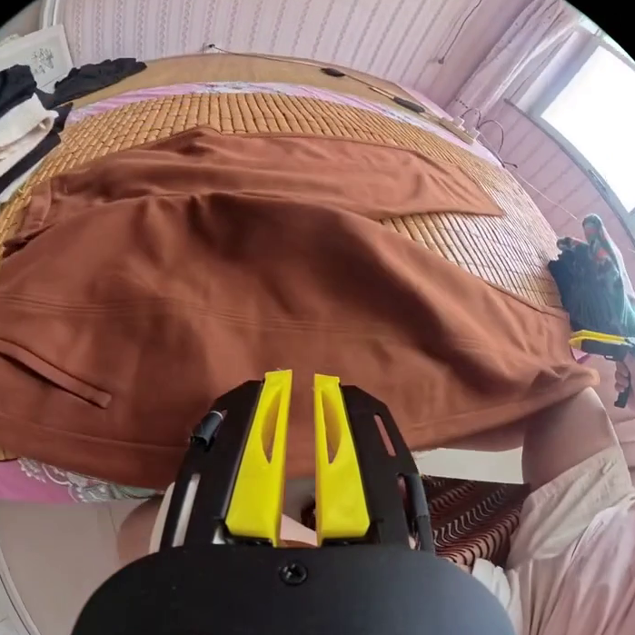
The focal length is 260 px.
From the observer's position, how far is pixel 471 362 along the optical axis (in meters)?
0.285

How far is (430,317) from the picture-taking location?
27.8cm

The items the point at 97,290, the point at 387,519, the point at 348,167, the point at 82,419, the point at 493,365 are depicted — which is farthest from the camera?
the point at 348,167

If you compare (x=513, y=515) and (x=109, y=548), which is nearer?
(x=513, y=515)

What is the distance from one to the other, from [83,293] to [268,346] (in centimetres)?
19.1

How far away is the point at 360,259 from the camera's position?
0.270 meters

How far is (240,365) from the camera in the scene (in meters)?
0.216

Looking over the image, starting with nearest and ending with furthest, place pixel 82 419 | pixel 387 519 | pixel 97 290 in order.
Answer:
pixel 387 519 → pixel 82 419 → pixel 97 290

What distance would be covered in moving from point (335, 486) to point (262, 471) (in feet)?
0.074

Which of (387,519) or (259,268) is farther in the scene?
(259,268)

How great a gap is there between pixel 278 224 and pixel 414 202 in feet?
1.065

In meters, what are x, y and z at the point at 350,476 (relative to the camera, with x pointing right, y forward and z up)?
(0.010, 0.066, -0.047)

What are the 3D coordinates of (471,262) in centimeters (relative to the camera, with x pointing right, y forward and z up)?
(27.9, 42.5, 11.2)

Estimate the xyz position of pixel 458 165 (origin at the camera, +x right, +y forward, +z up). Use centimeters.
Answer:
(45.3, 70.9, 51.6)

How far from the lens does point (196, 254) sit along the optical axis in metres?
0.240

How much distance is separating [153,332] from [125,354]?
0.031m

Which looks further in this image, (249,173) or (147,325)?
(249,173)

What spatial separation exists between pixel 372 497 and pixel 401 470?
1.5 centimetres

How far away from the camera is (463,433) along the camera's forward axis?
10.60 inches

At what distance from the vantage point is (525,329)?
0.368 m

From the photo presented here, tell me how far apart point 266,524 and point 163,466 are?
0.553 feet

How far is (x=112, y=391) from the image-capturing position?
167mm

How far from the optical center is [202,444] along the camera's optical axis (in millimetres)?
73
